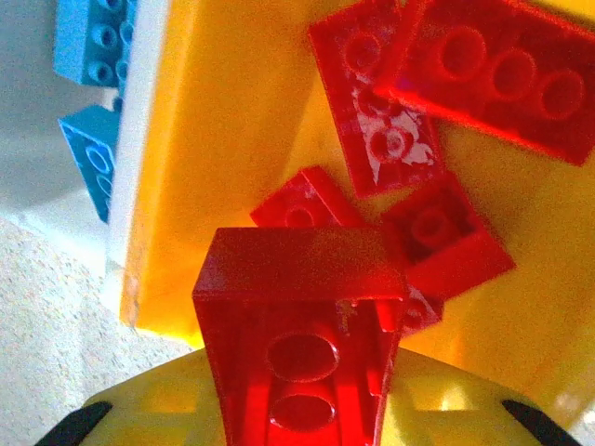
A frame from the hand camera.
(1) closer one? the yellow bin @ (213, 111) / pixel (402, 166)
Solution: the yellow bin @ (213, 111)
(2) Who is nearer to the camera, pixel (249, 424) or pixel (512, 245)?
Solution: pixel (249, 424)
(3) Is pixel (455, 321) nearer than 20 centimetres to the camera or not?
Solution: yes
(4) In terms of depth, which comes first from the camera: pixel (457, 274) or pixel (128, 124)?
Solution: pixel (128, 124)
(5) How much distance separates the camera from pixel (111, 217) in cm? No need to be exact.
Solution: 11 centimetres
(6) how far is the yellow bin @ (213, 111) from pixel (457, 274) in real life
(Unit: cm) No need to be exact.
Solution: 10 centimetres
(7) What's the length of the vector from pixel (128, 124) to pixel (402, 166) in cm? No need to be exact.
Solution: 9 centimetres
